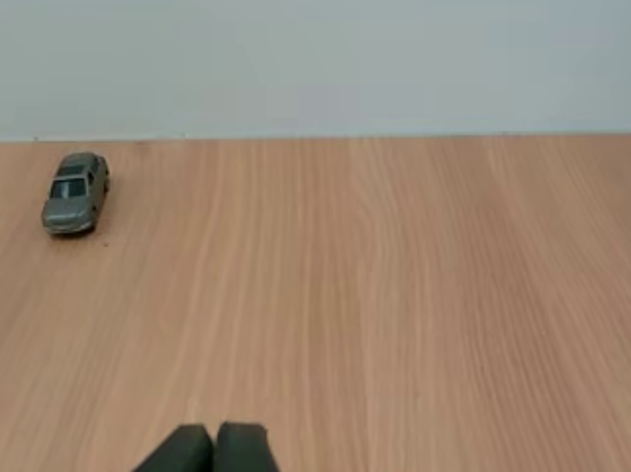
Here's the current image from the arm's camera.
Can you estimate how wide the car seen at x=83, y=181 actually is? around 2.8cm
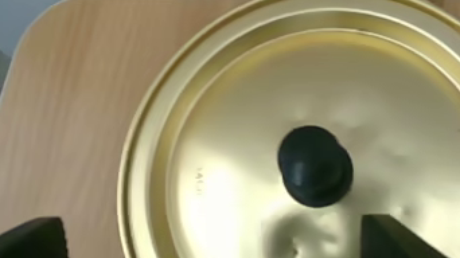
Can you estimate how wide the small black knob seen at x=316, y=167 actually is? around 2.5cm
